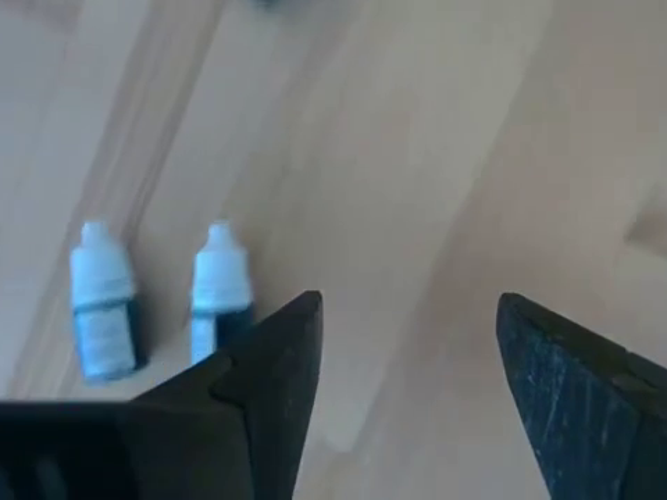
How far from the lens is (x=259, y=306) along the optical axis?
0.15 metres

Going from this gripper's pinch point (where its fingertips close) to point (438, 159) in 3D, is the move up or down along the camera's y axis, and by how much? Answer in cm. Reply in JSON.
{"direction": "up", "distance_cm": 4.6}

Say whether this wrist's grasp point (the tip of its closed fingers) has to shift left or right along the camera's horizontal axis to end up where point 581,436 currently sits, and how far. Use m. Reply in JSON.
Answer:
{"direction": "right", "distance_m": 0.021}

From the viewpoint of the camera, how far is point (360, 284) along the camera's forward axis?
139 mm

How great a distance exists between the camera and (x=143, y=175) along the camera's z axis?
0.15 metres

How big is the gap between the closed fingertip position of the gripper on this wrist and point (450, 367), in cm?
3.6

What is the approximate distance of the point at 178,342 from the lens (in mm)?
152

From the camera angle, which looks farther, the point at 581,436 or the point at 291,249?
the point at 291,249

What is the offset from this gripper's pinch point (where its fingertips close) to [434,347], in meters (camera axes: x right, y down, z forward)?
(0.012, 0.012, 0.028)

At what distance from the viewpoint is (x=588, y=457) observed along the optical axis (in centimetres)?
6.7

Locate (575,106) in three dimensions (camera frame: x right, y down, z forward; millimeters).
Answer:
(70, -42, 125)

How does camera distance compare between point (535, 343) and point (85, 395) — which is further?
point (85, 395)

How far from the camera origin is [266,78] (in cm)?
14.3

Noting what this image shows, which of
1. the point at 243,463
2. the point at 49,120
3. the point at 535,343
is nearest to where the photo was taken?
the point at 243,463

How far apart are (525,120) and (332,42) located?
0.06 metres

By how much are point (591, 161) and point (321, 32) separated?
0.295 ft

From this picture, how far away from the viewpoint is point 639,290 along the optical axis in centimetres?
12.3

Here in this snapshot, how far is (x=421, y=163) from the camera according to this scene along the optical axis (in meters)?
0.13

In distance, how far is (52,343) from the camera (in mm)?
162

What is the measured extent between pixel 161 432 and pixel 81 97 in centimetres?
14.8

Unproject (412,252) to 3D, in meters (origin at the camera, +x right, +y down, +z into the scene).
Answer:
(0.024, 0.001, 0.136)

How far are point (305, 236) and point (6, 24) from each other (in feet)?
0.42

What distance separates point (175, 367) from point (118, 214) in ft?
0.18

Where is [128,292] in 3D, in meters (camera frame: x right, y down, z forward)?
(-0.062, 0.013, 0.141)

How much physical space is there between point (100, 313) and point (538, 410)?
0.398ft

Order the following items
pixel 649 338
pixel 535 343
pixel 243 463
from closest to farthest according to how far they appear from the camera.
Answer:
pixel 243 463 < pixel 535 343 < pixel 649 338

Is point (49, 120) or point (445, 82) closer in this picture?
point (445, 82)
